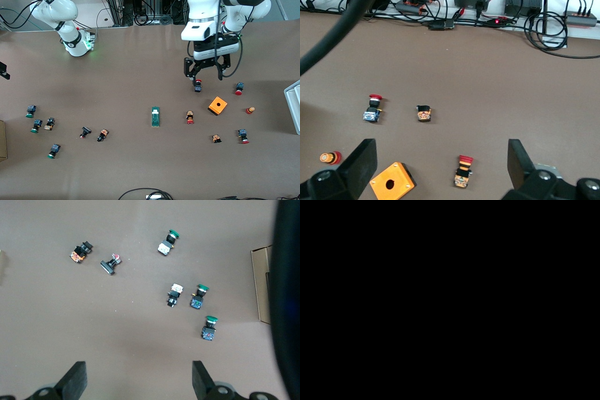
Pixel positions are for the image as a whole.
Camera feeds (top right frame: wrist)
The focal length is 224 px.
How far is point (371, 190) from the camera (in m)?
0.586
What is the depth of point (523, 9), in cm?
74.1
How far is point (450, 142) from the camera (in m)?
0.623
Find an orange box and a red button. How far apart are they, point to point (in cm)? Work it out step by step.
Orange box: pixel (393, 184), depth ≈ 53.6 cm
Red button: pixel (464, 171), depth ≈ 56.2 cm
Difference across the image ≈ 17.1 cm
Depth difference = 56.2 - 53.6 = 2.6 cm
Straight-line distance = sqrt(difference across the image^2 + depth difference^2) = sqrt(17.1^2 + 2.6^2) = 17.3 cm
